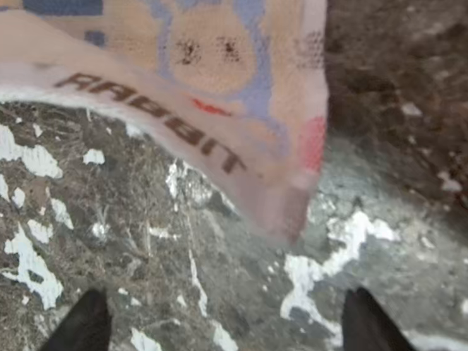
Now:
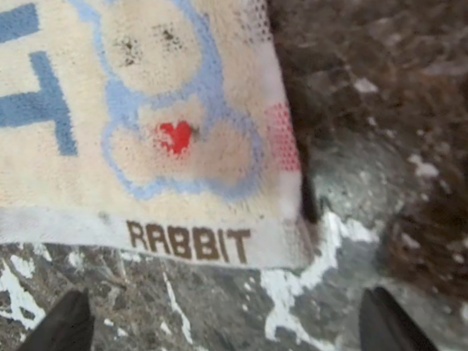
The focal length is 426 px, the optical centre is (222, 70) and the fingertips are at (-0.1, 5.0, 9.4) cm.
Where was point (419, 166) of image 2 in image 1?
[446, 182]
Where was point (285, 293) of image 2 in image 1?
[305, 278]
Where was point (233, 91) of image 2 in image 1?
[277, 104]
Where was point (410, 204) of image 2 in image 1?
[433, 212]
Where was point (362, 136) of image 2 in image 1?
[400, 151]
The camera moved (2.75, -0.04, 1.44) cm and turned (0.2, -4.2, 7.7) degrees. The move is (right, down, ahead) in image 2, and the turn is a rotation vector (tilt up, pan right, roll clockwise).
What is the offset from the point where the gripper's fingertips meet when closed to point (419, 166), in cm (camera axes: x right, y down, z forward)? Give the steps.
Same point in image 1: (446, 182)
Lens distortion: small
Corrected for the turn = (446, 182) rotated by (-0.2, 4.2, -7.7) degrees = (502, 154)
Parallax in x = 502 - 419 = 83 px
Pixels from centre = 502 - 222 = 280 px
Depth = (focal length · move right - pixels from centre · move ahead) / parallax = (426 · 2.75 - 280 · 1.44) / 83 = (1171.5 - 403.2) / 83 = 768.3 / 83 = 9.3 cm
Right of the camera = (x - centre x) · depth / focal length = (419 - 222) · 9.3 / 426 = 4.3 cm
Down from the camera = (y - centre y) · depth / focal length = (166 - 70) · 9.3 / 426 = 2.1 cm
From the fingertips = (right, down, depth) - fingertips = (4.3, 2.1, 9.3) - (-0.1, 5.0, 9.4) = (4.4, -2.9, -0.1) cm
Would closing now pinch that exact spot? no
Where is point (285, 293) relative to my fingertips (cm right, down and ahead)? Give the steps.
Same point in image 1: (305, 278)
Lens distortion: small
Corrected for the turn = (305, 278) rotated by (-0.2, 4.2, -7.7) degrees = (366, 269)
Parallax in x = 366 - 285 = 81 px
Pixels from centre = 366 - 222 = 144 px
Depth = (focal length · move right - pixels from centre · move ahead) / parallax = (426 · 2.75 - 144 · 1.44) / 81 = (1171.5 - 207.36) / 81 = 964.14 / 81 = 11.9 cm
Right of the camera ≈ 1.7 cm
Down from the camera ≈ 5.8 cm
From the fingertips = (right, down, depth) - fingertips = (1.7, 5.8, 11.9) - (-0.1, 5.0, 9.4) = (1.8, 0.8, 2.5) cm
Would closing now pinch that exact spot? no
